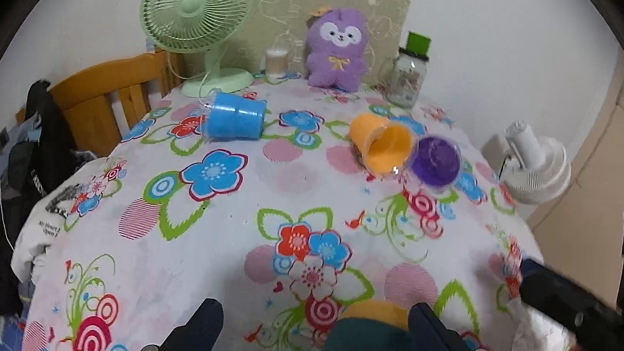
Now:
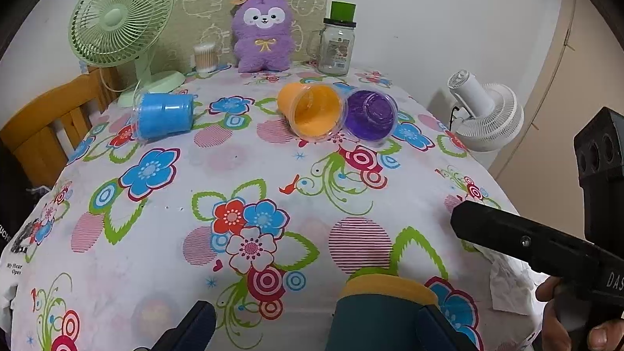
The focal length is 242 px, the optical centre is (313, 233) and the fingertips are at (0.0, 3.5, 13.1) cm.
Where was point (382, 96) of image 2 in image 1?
[451, 145]
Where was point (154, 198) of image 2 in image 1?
[217, 202]
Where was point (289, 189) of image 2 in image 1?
[354, 224]
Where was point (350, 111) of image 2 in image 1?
[418, 153]
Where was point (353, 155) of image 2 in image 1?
[415, 199]
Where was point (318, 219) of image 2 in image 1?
[377, 259]
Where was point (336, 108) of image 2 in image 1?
[406, 149]
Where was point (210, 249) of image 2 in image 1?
[272, 269]
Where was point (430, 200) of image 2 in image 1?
[477, 257]
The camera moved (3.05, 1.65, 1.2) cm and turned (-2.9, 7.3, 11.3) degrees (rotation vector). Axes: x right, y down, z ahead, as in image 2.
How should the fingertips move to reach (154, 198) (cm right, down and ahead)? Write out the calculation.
In image 1: (217, 202)
Lens distortion: too large to triangulate
Depth by eye ≈ 21.1 cm
Right of the camera ≈ -16.7 cm
Down from the camera ≈ -3.7 cm
Offset = (right, down, depth) - fingertips = (-16.7, -3.7, 21.1) - (0.0, 3.5, 13.1) = (-16.7, -7.2, 8.0) cm
Would the fingertips close on that exact spot? no
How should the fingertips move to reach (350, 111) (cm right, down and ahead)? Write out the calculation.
In image 1: (418, 153)
Lens distortion: too large to triangulate
Depth by eye ≈ 29.4 cm
Right of the camera ≈ 5.0 cm
Down from the camera ≈ -16.4 cm
Offset = (right, down, depth) - fingertips = (5.0, -16.4, 29.4) - (0.0, 3.5, 13.1) = (5.0, -19.9, 16.3) cm
Would the fingertips close on that exact spot? no
